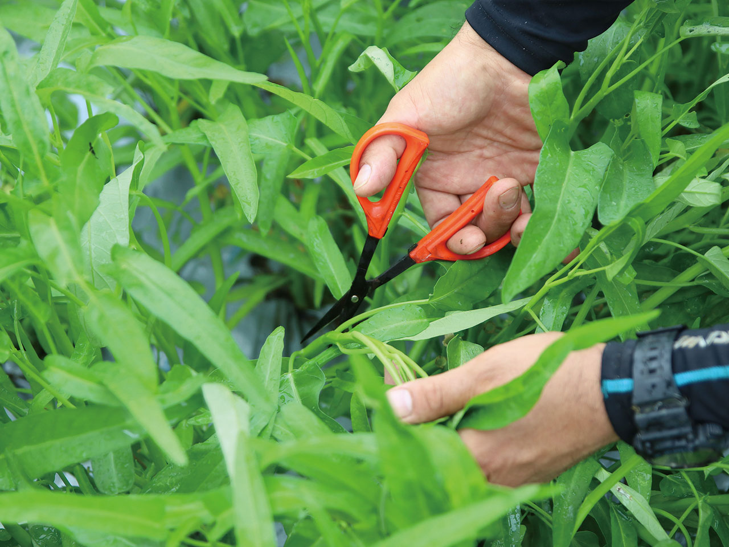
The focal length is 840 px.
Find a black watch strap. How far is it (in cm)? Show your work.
Location: (658, 396)
Edges: (652, 331), (663, 453)
Apparent size = √((663 - 652)² + (453 - 331)²) = 122 px
Actual size ≈ 6.2 cm
Distance from the camera = focal length · actual size / apparent size = 840 · 6.2 / 122 = 42.7 cm
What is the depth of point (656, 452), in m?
0.423
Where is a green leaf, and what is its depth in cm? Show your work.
Location: (540, 374)
Edges: (460, 427), (656, 310)
Apparent size = √((656 - 460)² + (427 - 310)²) = 228 px
Actual size ≈ 10.5 cm
Distance from the camera = focal length · actual size / apparent size = 840 · 10.5 / 228 = 38.7 cm
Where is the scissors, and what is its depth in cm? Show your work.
Location: (384, 216)
Edges: (303, 341), (428, 140)
Apparent size = √((428 - 303)² + (341 - 140)²) = 237 px
Actual size ≈ 15.8 cm
Distance from the camera = focal length · actual size / apparent size = 840 · 15.8 / 237 = 56.0 cm
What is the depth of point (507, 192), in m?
0.540
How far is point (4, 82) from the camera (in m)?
0.406
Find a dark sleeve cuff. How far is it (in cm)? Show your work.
Location: (619, 387)
Edges: (616, 342), (623, 440)
Apparent size = √((623 - 616)² + (440 - 342)²) = 98 px
Actual size ≈ 5.0 cm
Distance from the camera = focal length · actual size / apparent size = 840 · 5.0 / 98 = 42.9 cm
